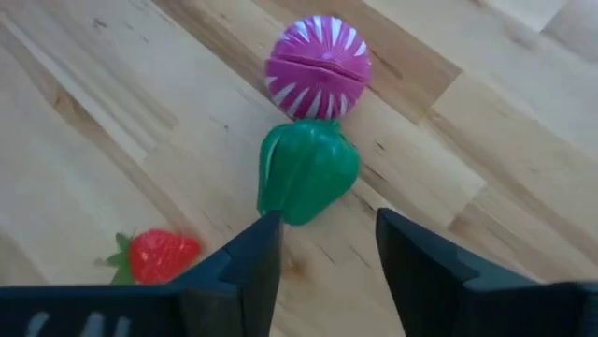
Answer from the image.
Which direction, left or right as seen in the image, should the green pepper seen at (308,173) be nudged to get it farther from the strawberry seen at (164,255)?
Right
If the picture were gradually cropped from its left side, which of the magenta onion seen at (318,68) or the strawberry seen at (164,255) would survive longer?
The magenta onion
